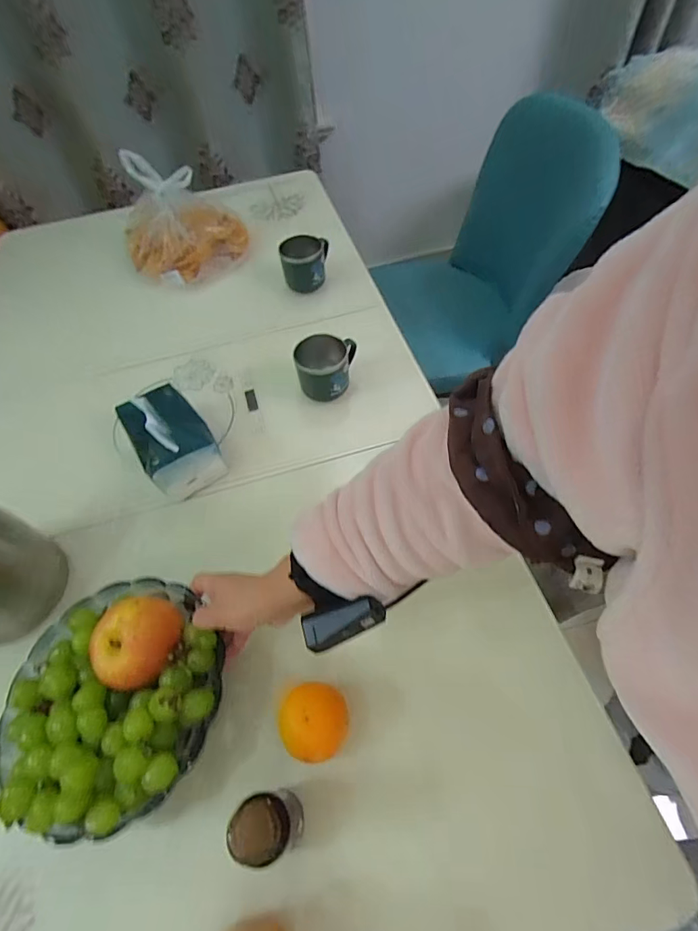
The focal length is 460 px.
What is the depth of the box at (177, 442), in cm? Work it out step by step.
Opposite edges: (147, 390), (198, 492)
Physical size ~ 16.2 cm
Size in pixels = sqrt((198 - 147)**2 + (492 - 390)**2) = 114 px
Depth = focal length * physical size / size in pixels = 460 * 16.2 / 114 = 65.4 cm
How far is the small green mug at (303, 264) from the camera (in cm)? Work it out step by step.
Opposite edges: (303, 234), (303, 294)
Physical size ~ 11.3 cm
Size in pixels = 294 - 234 = 60 px
Depth = focal length * physical size / size in pixels = 460 * 11.3 / 60 = 86.6 cm
